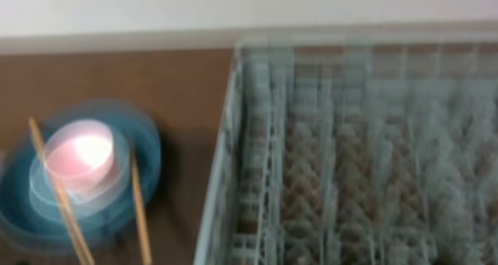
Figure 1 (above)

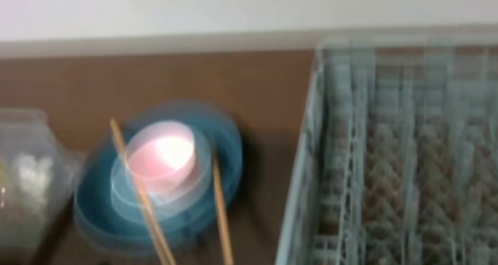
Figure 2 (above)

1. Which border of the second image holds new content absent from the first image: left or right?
Left
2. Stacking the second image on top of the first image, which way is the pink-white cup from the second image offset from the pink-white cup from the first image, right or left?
Right
